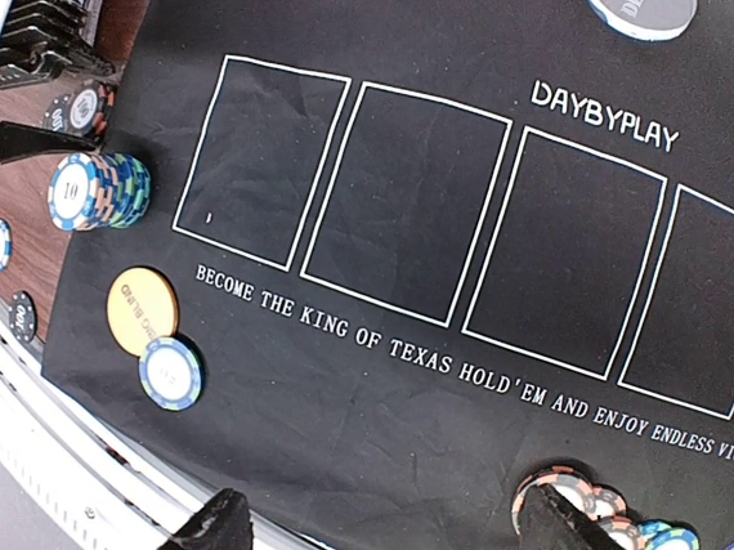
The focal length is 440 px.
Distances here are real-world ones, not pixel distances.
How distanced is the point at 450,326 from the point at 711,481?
0.164 meters

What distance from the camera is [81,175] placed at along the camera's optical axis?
0.183 meters

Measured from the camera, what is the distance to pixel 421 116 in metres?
0.187

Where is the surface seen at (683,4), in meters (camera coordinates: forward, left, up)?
(0.147, -0.155, 0.135)

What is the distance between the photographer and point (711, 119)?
0.506ft

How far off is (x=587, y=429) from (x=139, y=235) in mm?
248

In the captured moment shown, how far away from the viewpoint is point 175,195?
0.214 meters

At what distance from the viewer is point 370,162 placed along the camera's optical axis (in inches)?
7.56

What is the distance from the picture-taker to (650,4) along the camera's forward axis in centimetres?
15.3

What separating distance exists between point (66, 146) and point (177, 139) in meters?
0.066

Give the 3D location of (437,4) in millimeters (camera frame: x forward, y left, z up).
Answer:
(183, -33, 131)

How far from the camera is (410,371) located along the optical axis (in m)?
0.190

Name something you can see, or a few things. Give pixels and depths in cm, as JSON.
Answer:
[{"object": "single blue chip", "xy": [169, 371], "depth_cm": 21.1}]

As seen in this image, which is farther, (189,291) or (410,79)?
(189,291)

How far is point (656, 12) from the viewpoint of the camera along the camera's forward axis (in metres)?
0.152

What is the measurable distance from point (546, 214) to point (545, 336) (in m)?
0.053

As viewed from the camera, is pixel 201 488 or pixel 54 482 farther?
pixel 54 482

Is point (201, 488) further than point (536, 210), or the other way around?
point (201, 488)
